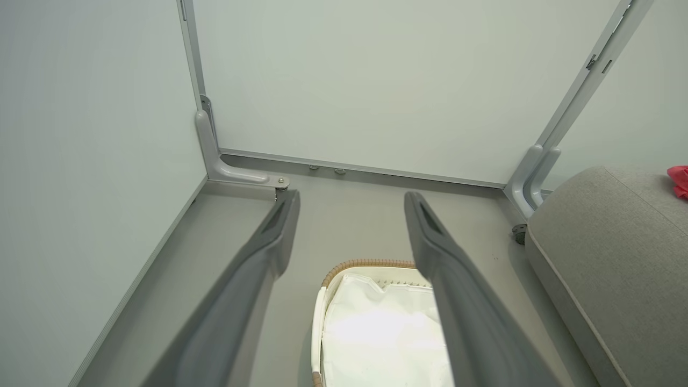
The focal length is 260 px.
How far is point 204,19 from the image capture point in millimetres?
605

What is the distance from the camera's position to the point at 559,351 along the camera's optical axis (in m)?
0.549

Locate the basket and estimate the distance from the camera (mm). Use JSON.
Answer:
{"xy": [371, 266], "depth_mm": 490}

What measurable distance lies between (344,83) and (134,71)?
1.521 feet

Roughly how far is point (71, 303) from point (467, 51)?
90.6cm

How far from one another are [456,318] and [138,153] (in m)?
0.545

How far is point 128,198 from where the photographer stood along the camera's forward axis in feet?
1.386

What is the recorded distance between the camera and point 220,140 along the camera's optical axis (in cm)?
81.1

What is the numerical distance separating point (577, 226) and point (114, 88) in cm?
87.5

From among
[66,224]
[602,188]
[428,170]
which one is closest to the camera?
[66,224]

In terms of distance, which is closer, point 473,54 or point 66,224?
point 66,224

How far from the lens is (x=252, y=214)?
0.744 meters

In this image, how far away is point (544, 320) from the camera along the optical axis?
606 mm

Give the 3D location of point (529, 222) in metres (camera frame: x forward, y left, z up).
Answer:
(0.683, -0.491, -0.053)

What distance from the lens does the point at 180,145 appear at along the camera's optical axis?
56.7 cm

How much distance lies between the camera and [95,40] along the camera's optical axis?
31.8 cm

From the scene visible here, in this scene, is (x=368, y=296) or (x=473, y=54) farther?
(x=473, y=54)

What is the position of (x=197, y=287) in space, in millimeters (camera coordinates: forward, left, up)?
(559, 323, -187)
